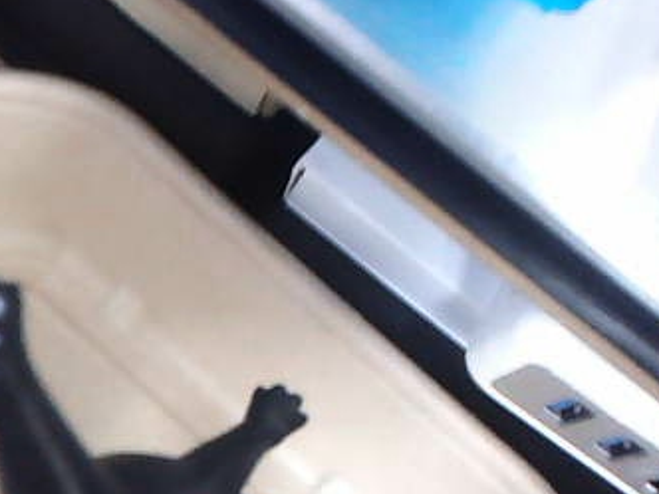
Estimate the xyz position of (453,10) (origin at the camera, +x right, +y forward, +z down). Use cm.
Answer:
(1.9, 13.7, -3.6)

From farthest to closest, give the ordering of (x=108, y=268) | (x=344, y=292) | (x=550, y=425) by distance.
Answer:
1. (x=108, y=268)
2. (x=344, y=292)
3. (x=550, y=425)

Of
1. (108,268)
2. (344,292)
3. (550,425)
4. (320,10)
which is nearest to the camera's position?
(320,10)

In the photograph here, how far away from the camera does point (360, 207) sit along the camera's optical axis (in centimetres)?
19.5

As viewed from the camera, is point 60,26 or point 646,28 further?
point 60,26

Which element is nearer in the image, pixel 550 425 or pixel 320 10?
pixel 320 10

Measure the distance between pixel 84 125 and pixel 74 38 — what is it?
2.4 cm

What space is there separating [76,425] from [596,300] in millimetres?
131

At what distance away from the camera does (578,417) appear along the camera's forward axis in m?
0.165

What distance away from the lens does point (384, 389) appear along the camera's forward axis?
0.639 ft

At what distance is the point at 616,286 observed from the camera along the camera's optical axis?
0.444 ft

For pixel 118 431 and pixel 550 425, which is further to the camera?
pixel 118 431

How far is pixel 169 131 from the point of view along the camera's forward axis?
20.2 cm

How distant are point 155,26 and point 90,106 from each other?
0.082 feet

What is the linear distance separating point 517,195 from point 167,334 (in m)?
0.112

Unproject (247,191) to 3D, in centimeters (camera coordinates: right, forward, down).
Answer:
(-1.9, 20.2, -1.3)

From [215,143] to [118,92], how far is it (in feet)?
0.081

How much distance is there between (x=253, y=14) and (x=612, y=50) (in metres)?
0.057

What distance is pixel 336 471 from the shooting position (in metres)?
0.221

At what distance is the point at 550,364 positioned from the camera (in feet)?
0.515

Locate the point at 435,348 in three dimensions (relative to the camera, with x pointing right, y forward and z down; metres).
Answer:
(0.023, 0.198, 0.022)

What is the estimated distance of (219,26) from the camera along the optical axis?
0.136 metres

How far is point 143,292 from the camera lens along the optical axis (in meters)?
0.217
